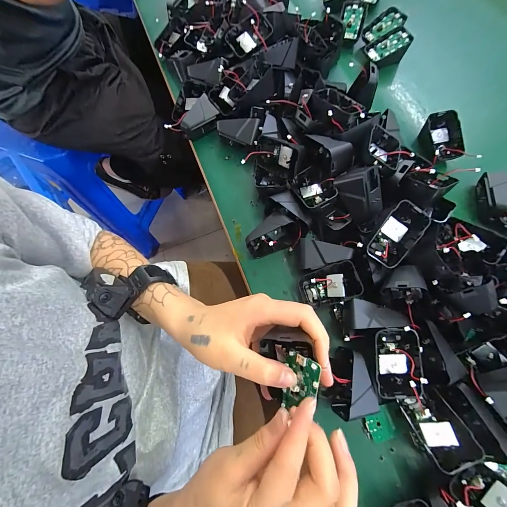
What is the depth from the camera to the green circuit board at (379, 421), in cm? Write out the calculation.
Edge pixels: (380, 406), (393, 438)
Actual size across the view ≈ 3.7 cm
Size in pixels = √((393 - 380)² + (438 - 406)²) = 35 px
Focal length ≈ 260 px
Distance = focal length × actual size / size in pixels = 260 × 3.7 / 35 = 27.5 cm
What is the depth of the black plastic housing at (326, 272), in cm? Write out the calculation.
Edge pixels: (314, 239), (314, 307)
Actual size across the view ≈ 8.4 cm
Size in pixels = 307 - 239 = 68 px
Distance = focal length × actual size / size in pixels = 260 × 8.4 / 68 = 32.1 cm
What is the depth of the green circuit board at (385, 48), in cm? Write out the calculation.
Edge pixels: (368, 57), (408, 34)
Actual size across the view ≈ 8.0 cm
Size in pixels = √((408 - 368)² + (57 - 34)²) = 46 px
Distance = focal length × actual size / size in pixels = 260 × 8.0 / 46 = 45.2 cm
